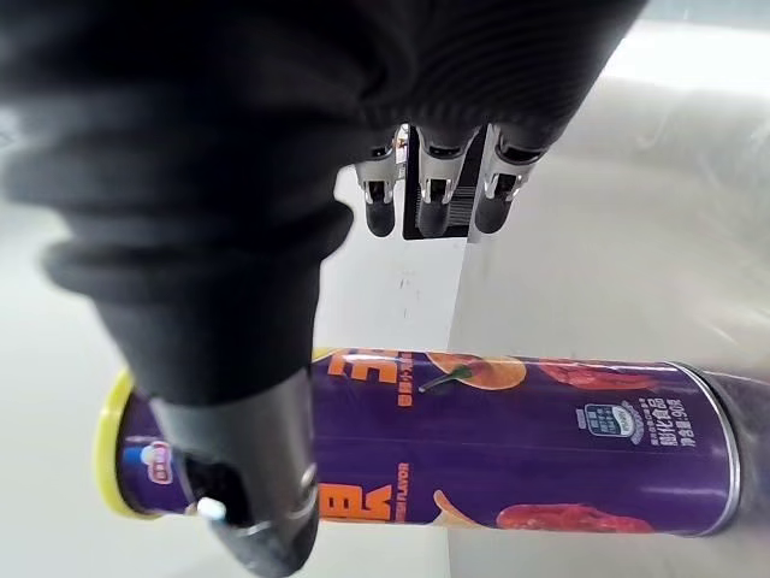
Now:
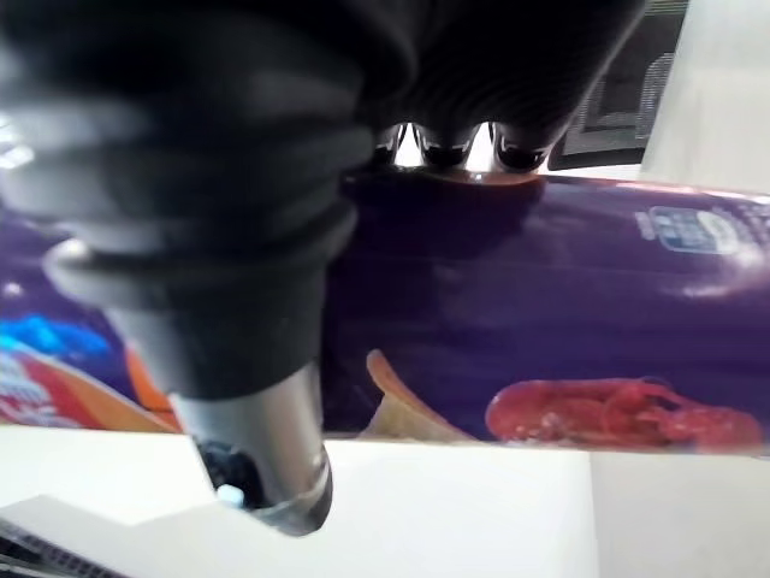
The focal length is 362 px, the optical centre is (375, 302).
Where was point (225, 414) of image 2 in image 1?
on the gripper
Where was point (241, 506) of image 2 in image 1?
on the gripper
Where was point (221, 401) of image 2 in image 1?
on the gripper
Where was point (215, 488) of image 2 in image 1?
on the gripper
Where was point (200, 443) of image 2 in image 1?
on the gripper
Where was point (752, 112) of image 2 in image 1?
[521, 220]
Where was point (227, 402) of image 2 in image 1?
on the gripper
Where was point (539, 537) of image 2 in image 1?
out of view
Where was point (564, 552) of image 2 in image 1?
out of view
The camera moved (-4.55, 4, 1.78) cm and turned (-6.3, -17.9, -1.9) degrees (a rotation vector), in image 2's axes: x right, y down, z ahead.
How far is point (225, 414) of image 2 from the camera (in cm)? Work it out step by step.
In image 1: it moves with the camera, so can't triangulate
Depth ≈ 6.1 cm
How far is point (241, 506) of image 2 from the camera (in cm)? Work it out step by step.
In image 1: it moves with the camera, so can't triangulate
Depth ≈ 7.3 cm
